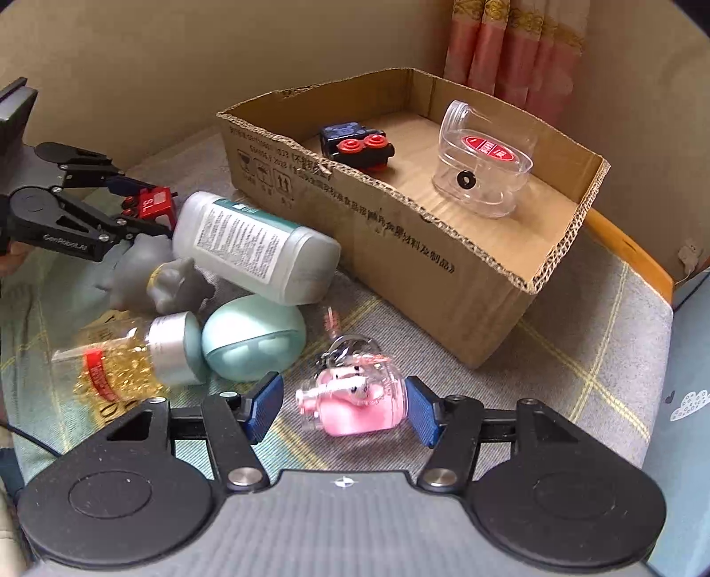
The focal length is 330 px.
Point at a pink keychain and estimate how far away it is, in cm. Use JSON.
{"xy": [358, 393], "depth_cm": 12.5}
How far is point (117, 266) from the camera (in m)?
0.178
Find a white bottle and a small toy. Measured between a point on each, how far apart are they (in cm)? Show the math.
White bottle: at (282, 261), depth: about 15.3 cm
Small toy: at (360, 147), depth: about 23.6 cm
Gap in the image plane: about 11.0 cm
Depth gap = 23.6 - 15.3 = 8.3 cm
Total distance = sqrt(gap in the image plane^2 + depth gap^2) = sqrt(11.0^2 + 8.3^2) = 13.8 cm
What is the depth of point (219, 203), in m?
0.167
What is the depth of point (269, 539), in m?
0.040
